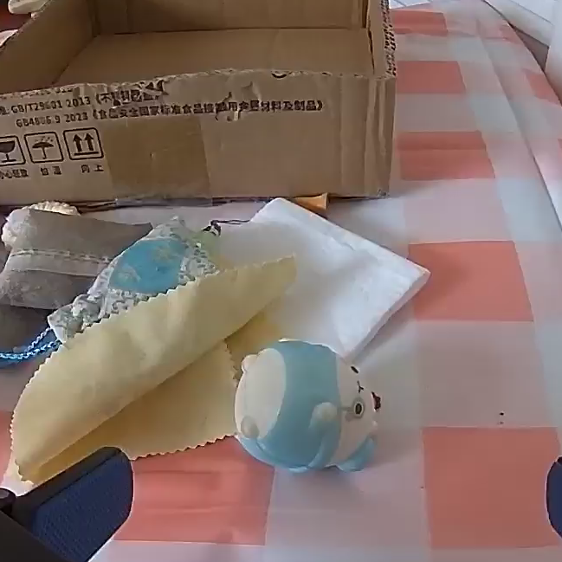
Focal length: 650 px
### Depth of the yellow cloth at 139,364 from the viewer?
0.239m

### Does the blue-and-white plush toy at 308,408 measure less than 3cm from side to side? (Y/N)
N

